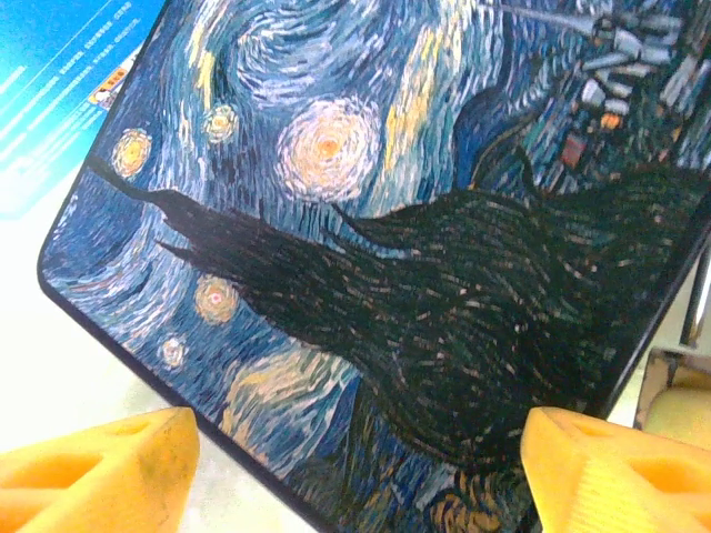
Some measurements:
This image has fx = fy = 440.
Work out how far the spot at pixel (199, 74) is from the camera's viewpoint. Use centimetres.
14.1 cm
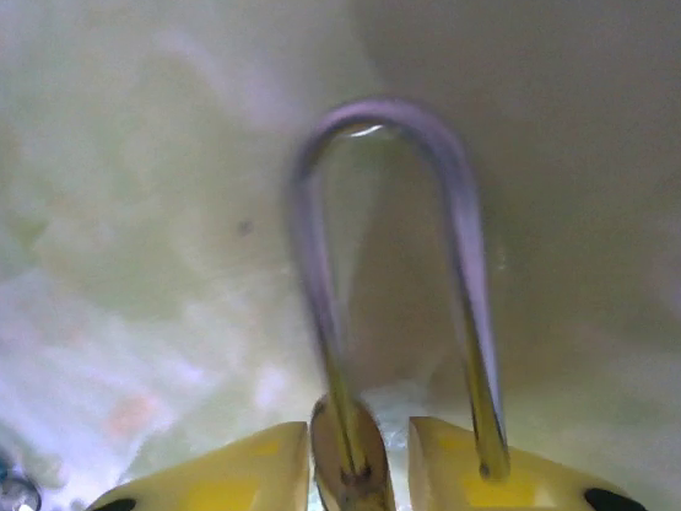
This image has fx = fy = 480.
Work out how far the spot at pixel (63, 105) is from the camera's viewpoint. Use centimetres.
9.0 cm
